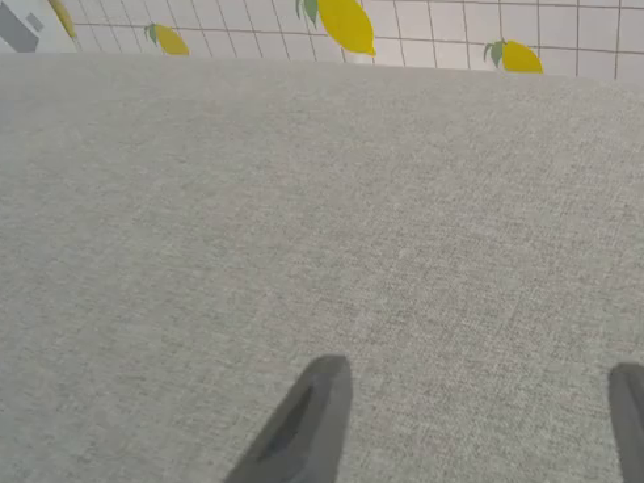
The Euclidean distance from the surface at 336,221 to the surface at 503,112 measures ten centimetres.
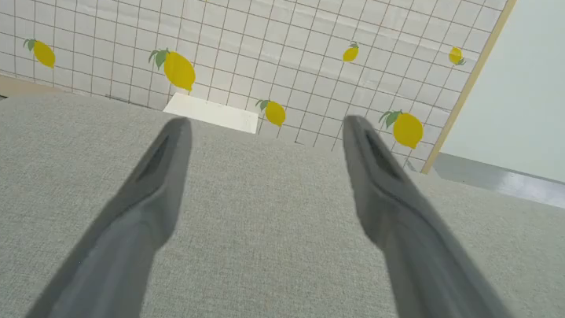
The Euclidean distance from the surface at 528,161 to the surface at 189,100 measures one hundred four centimetres.
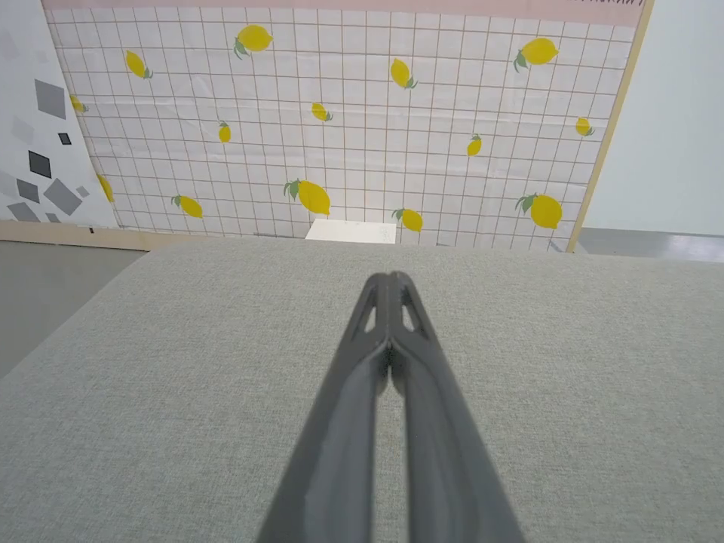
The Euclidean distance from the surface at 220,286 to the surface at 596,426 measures thirty-three centimetres.
